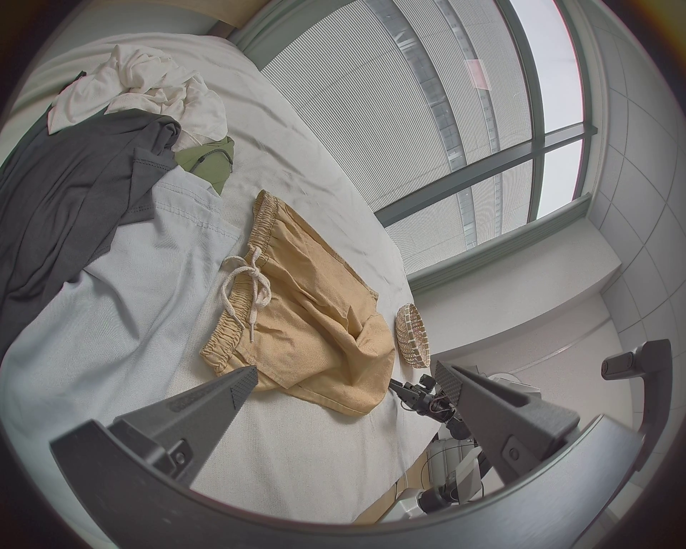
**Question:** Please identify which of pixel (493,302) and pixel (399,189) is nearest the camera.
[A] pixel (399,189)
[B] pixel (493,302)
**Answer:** A

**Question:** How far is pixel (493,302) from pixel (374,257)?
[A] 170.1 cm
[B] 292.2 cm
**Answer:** A

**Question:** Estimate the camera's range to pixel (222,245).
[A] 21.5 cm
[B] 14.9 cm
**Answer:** A

